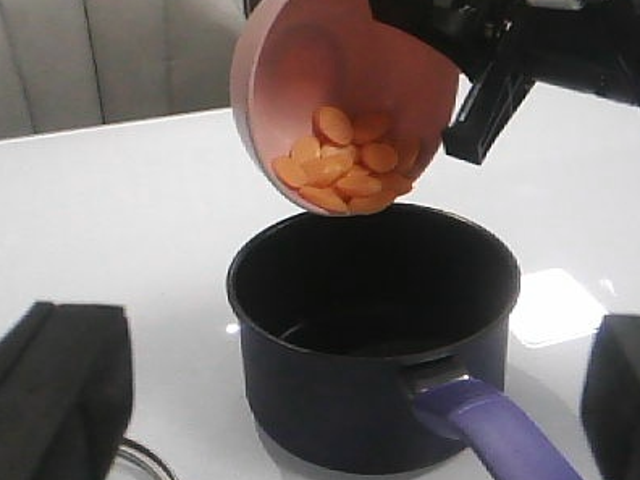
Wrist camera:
Q1. Distance from camera to the spot at 595,246: does it exceed 1000 millimetres? Answer yes or no.
A1. no

Q2. Distance from camera to the spot at 293,5: does it exceed 500 millimetres? Answer yes or no.
A2. no

Q3. Distance from camera to the spot at 86,60: does it exceed 2000 millimetres? Answer yes or no.
A3. no

Q4. Distance from camera to the spot at 422,101: does it exceed 200 millimetres? Answer yes or no.
A4. yes

Q5. Distance from camera to the spot at 632,319: does it exceed 49 millimetres? Answer yes or no.
A5. yes

Q6. Distance from camera to the spot at 372,118: does it exceed 200 millimetres? Answer yes or no.
A6. yes

Q7. At what distance from the camera does the spot at 31,185 appear? No need to be exact. Tell me briefly.
A7. It's about 789 millimetres away.

Q8. In three-dimensional space, how far apart are the spot at 595,246 and the spot at 422,101? No need to be exact. Tell me briefly.
A8. My estimate is 286 millimetres.

